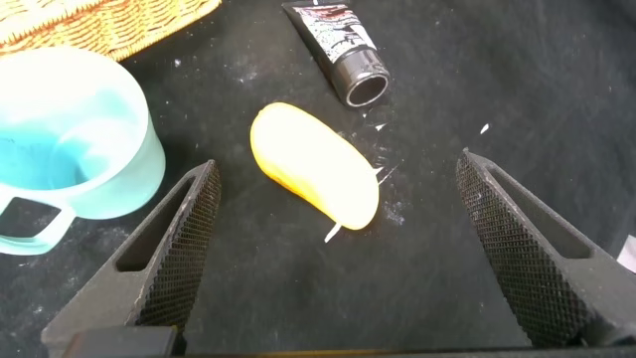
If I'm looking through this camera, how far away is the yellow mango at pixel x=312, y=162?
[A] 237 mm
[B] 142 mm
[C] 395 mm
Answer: A
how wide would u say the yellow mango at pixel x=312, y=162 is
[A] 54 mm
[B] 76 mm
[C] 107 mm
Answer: A
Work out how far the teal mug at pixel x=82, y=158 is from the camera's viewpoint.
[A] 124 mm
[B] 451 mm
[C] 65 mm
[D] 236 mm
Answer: D
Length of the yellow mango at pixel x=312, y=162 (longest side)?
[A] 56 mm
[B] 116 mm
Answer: B
